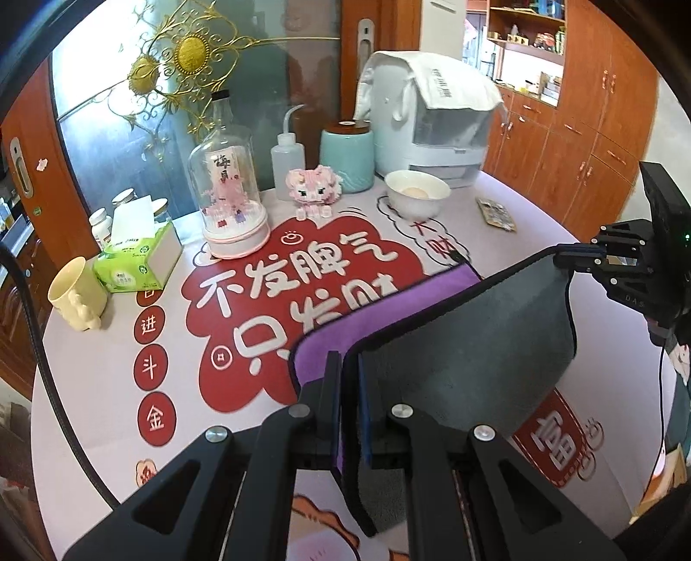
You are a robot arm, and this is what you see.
**Question:** Is the distance from the camera to the white appliance at (432,130) smaller than the distance from the camera to the surface at (170,323)?
**Answer:** no

**Question:** Please determine whether the tissue box at (138,257) is closer to the camera than the surface at (179,139).
**Answer:** yes

**Question:** Let me know whether the squeeze bottle at (287,158) is farther from the camera than 30 cm.
**Answer:** yes

**Question:** How far are the surface at (170,323) and the snack packet at (497,215) from each other?
**Answer:** About 60.6 cm, straight-line.

**Question:** distance camera the surface at (140,190)
**Answer:** It's 39.8 cm away.

**Question:** From where this photo was taken, how far away is the snack packet at (497,215)?
**Answer:** The snack packet at (497,215) sits about 47.0 cm away.

